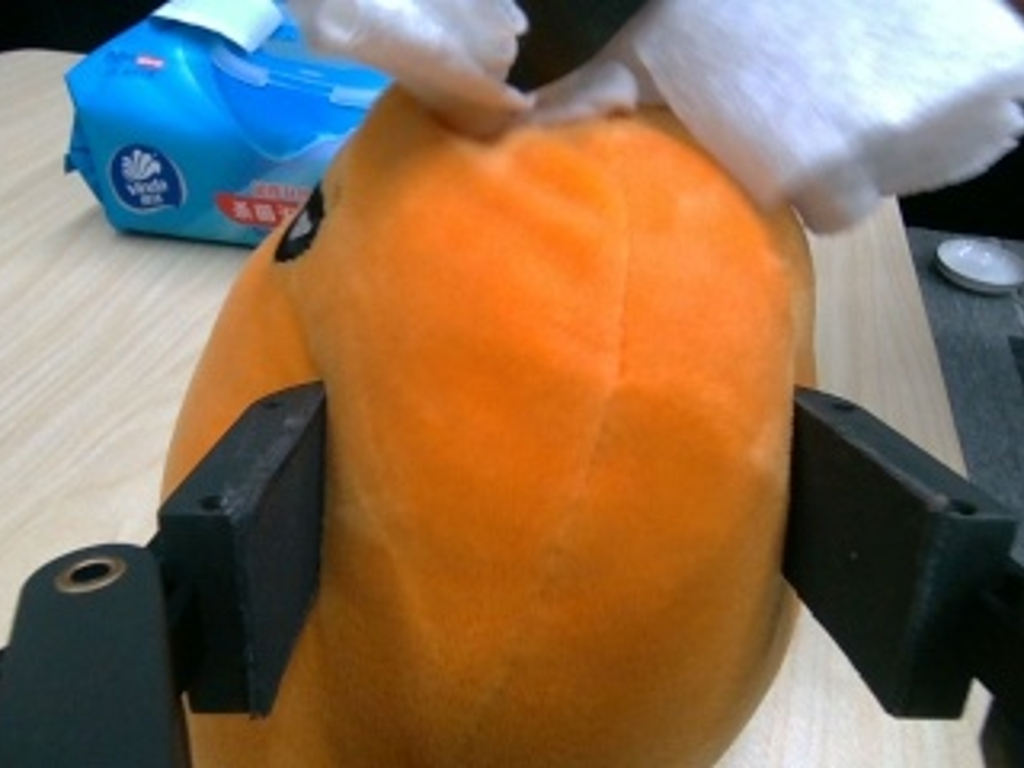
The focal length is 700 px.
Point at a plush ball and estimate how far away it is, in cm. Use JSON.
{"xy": [529, 289], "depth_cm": 7.5}
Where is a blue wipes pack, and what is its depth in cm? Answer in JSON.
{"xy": [219, 113], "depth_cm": 26.2}
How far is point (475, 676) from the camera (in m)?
0.075
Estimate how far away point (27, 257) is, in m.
0.296
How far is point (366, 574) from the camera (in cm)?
7.9
